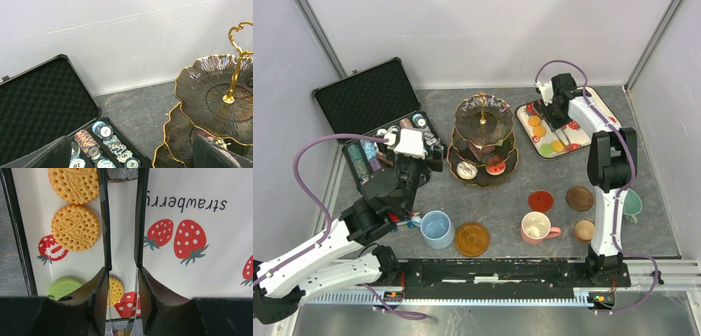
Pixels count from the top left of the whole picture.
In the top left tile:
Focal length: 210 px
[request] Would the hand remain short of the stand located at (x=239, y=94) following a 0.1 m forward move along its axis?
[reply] Yes.
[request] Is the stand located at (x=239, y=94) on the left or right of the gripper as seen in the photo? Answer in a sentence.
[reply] Relative to my fingers, the stand located at (x=239, y=94) is on my right.
